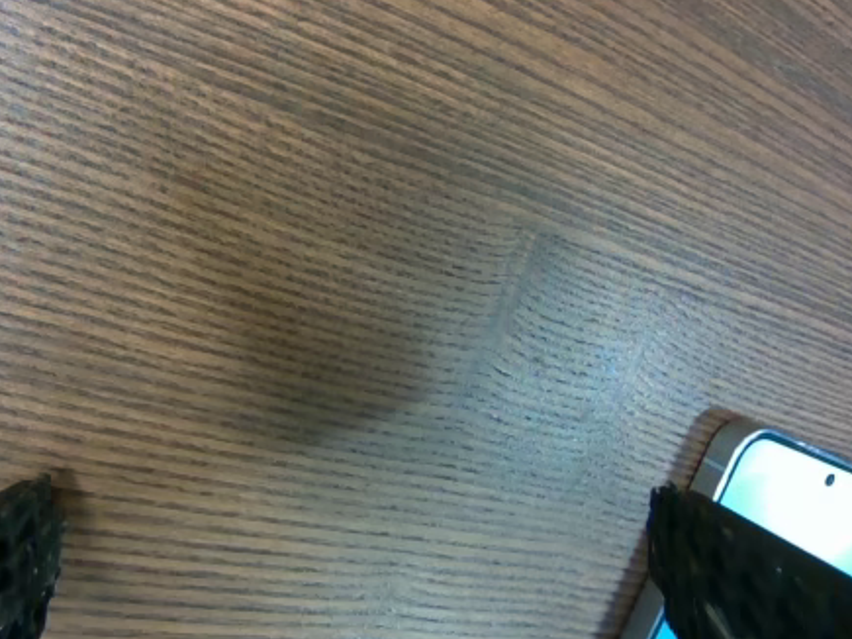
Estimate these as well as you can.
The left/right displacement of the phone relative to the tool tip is 11.3cm to the right.
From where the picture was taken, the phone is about 15.7cm away.
